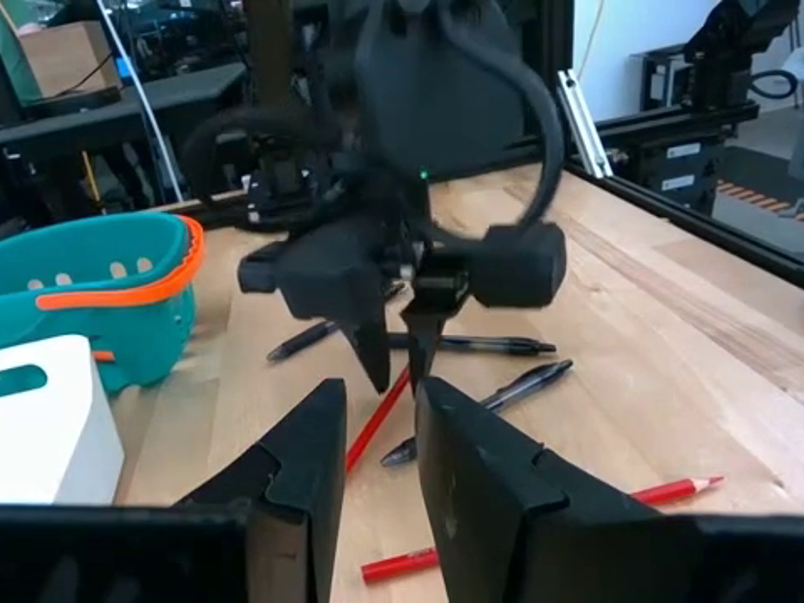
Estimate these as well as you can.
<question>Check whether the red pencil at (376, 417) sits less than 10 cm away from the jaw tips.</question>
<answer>no</answer>
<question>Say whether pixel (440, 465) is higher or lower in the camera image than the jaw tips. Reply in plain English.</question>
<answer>Pixel (440, 465) is lower in the camera image.</answer>
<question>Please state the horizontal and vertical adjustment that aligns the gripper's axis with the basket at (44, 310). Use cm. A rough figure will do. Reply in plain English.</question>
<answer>The sideways and vertical offset from the gripper's axis to the basket at (44, 310) is 20 cm to the left and 7 cm down.</answer>
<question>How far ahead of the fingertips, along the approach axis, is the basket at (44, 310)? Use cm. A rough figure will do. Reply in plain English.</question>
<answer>Close to 23 cm.</answer>
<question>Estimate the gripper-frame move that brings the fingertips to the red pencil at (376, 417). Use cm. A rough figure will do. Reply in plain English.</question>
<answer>You'd move 2 cm to the right, 13 cm down and 20 cm forward.</answer>
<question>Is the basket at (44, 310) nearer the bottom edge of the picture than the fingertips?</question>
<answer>No.</answer>
